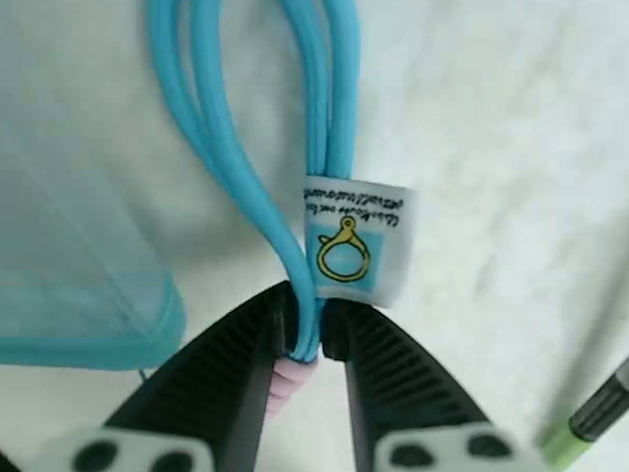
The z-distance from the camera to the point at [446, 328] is 159 mm.
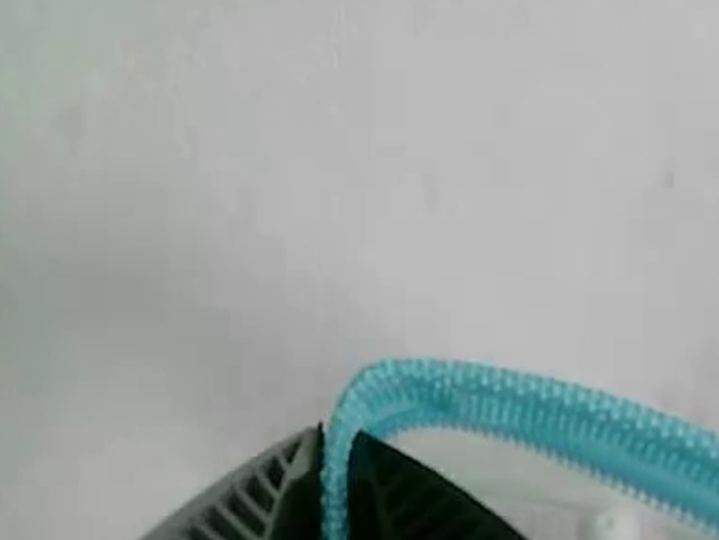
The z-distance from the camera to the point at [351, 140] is 303 mm.
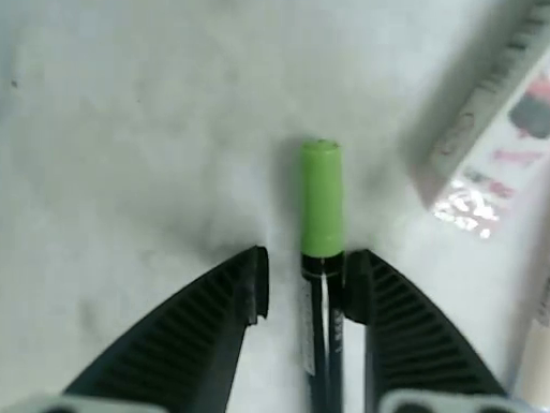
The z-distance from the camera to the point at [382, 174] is 123 mm.
